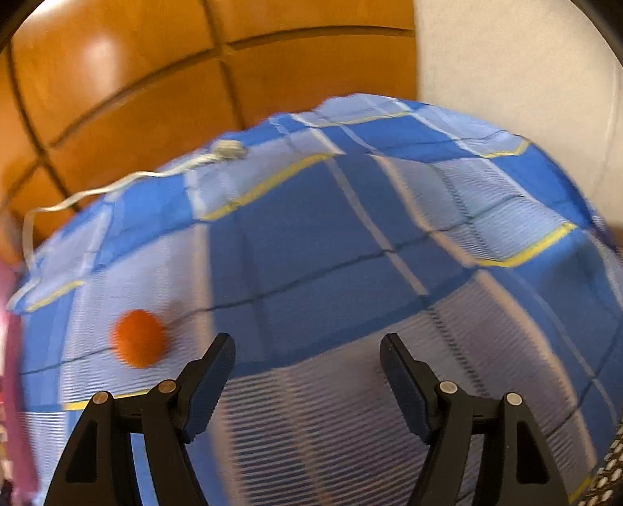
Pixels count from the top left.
Query: Which of pixel column 212, row 376 or pixel column 389, row 305 is the shorter distance from the camera?
Result: pixel column 212, row 376
Query: Checking: how far is pixel column 304, row 165 from my camera right now? (Unit: centimetres) Round it. Just the number.
Result: 21
Query: how far away is pixel column 225, row 306 from the camera in this shot
(Unit: centimetres) Round it. Just the number.
Result: 15
Query: From the camera, how far is pixel column 424, row 356? (Unit: centimetres) Round it. Just the number.
Result: 11
Query: At what distance from the camera does pixel column 417, row 323 appear? (Unit: centimetres) Round it. Just the number.
Result: 13
Query: Let me know the depth of pixel column 207, row 334. (Unit: centimetres) Round it. Just the number.
Result: 14
